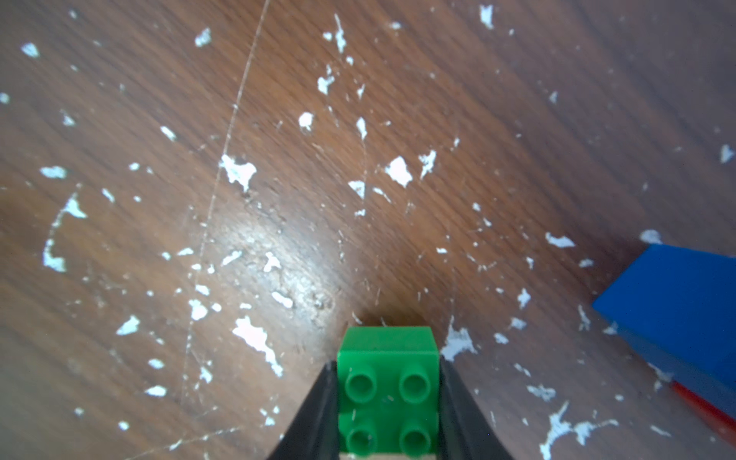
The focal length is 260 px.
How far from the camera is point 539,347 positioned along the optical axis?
0.331 ft

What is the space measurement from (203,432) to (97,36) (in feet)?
0.486

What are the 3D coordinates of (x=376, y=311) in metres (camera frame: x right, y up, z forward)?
(-0.001, -0.029, 0.101)

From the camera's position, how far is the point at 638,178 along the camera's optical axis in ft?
0.305

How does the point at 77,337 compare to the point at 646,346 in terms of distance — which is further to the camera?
the point at 77,337

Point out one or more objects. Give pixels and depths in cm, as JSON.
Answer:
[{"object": "green four-stud cube plastic brick", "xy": [388, 347], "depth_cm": 8.3}]

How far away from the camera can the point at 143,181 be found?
0.321ft

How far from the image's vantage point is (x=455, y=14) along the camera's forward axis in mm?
88

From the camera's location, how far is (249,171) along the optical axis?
96 mm

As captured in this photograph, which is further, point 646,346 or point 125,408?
point 125,408

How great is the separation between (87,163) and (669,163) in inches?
8.45

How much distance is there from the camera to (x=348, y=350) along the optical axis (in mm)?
82

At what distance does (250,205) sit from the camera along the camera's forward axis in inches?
3.84

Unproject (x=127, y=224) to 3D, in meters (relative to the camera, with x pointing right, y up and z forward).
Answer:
(-0.098, 0.003, 0.100)

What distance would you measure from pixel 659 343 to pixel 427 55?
0.362 feet

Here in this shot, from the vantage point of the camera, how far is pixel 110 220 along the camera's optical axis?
0.100 metres

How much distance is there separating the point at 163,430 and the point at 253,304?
68mm
